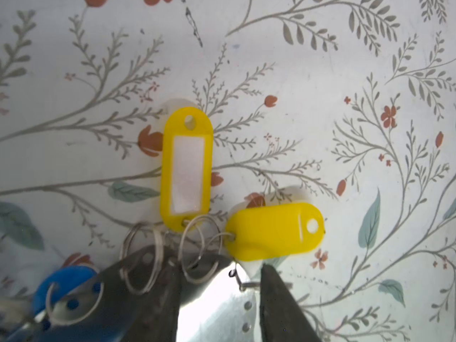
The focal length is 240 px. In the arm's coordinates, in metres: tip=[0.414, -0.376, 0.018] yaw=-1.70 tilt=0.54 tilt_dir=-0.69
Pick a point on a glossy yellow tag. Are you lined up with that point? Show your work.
Glossy yellow tag: at (278, 230)
Going straight down, the gripper lands at: (206, 261)
Error right in the image ≈ 0.033 m
Error up in the image ≈ 0.011 m
Image right, in the arm's axes = (cos(yaw), sin(yaw)) = (cos(-1.70), sin(-1.70)) = (-0.129, -0.992)
Image up, in the arm's axes = (-sin(yaw), cos(yaw)) = (0.992, -0.129)
Move = error right × image right + error up × image up = 0.033 × (-0.129, -0.992) + 0.011 × (0.992, -0.129) = (0.007, -0.034) m
New position = tip + move = (0.414, -0.376) + (0.007, -0.034) = (0.421, -0.410) m
Length of the move = √(0.007² + (-0.034)²) = 0.035 m
Lined up (within 0.02 m)? 0.035 ≥ 0.02, so no
